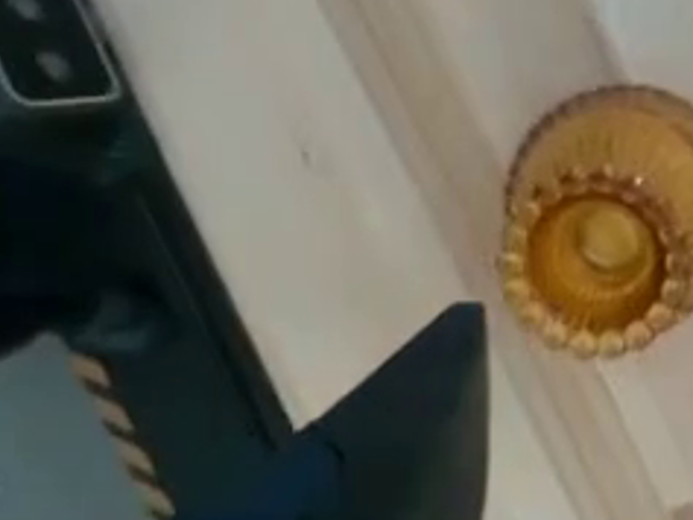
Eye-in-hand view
> How far do you reckon the point at column 77, row 276 is from the point at column 150, row 156 in cm? Format: JSON
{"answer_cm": 4.7}
> Is it more than 22 centimetres from the camera to the point at column 77, row 276? Format: JSON
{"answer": true}
> Which object lies further away from the lens, the point at column 671, row 229 or the point at column 150, row 156? Format: JSON
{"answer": "point at column 150, row 156"}
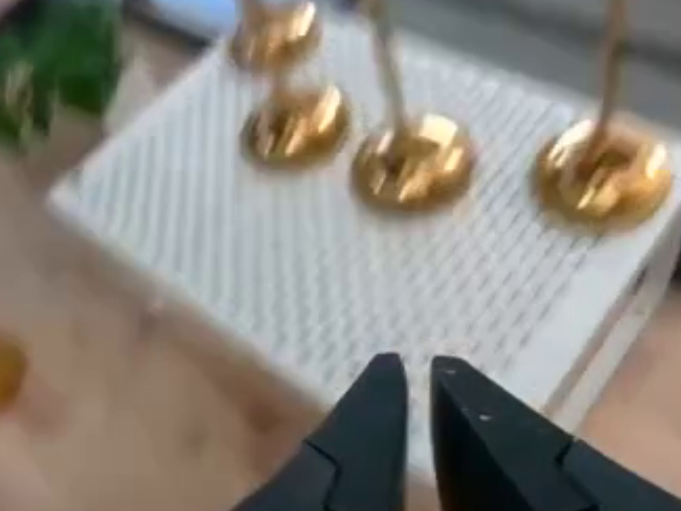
> How far do you reckon the point at column 376, row 176 is from the point at column 296, row 269 in cm? Format: JSON
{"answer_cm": 6.5}
> Is it more than 20 centimetres from the camera to the point at column 482, row 223? Format: JSON
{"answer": true}
> Which object lies further away from the lens, the point at column 646, row 15 or the point at column 74, row 145? Format: JSON
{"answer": "point at column 646, row 15"}
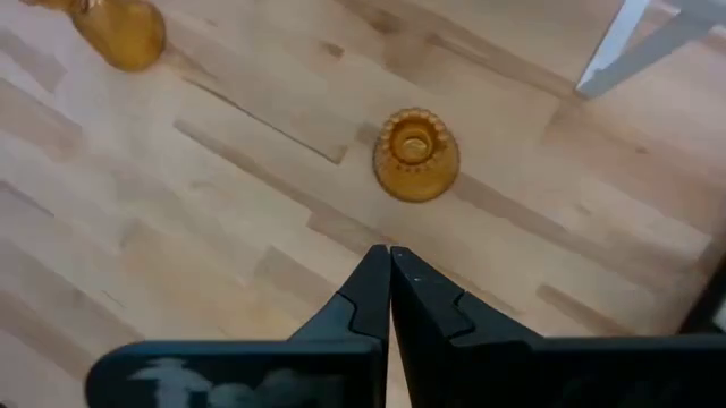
> How far do you reckon the point at column 127, row 61 is from the point at column 699, row 176 in cm? Format: JSON
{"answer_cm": 47.6}
> Is it more than 40 centimetres from the camera to the point at column 566, row 136? Format: JSON
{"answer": false}
> Which object lies further away from the lens, the point at column 127, row 61 or the point at column 518, row 187? Format: JSON
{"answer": "point at column 127, row 61"}
